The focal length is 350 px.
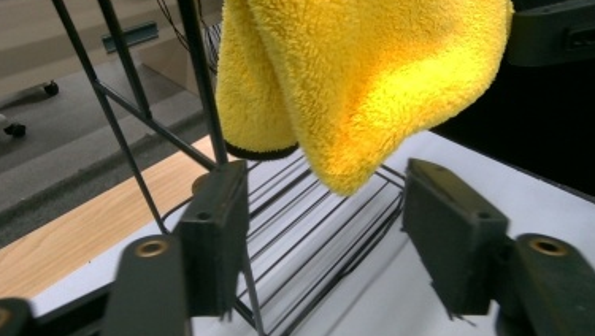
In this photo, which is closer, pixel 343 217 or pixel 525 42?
pixel 525 42

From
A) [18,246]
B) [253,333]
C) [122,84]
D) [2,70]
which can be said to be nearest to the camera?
[253,333]

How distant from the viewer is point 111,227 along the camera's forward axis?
36.3 cm

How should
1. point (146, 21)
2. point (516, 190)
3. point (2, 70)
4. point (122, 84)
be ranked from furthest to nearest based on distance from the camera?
point (122, 84)
point (146, 21)
point (2, 70)
point (516, 190)

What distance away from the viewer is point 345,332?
271mm

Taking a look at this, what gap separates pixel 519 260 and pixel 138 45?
4.885 feet

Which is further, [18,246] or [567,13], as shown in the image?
[18,246]

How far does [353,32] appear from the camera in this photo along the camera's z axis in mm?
115

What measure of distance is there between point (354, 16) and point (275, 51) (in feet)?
0.10

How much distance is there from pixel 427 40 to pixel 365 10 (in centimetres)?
3.1

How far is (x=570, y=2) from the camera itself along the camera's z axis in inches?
5.98

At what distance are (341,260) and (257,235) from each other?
8.4 centimetres

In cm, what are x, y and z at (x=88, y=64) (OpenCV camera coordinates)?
(-10.5, -5.2, 17.0)

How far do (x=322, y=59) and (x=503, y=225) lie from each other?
0.232 feet

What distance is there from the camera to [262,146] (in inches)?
6.05

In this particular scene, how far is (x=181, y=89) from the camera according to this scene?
1728 millimetres

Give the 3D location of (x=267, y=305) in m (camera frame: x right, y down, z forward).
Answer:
(-0.025, 0.114, 0.286)

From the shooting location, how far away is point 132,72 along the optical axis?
136 mm

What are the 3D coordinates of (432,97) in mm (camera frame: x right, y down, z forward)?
(51, -27, 131)

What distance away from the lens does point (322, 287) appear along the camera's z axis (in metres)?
0.30

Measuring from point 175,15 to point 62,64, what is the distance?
0.45 m

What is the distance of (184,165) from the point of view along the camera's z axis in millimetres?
431
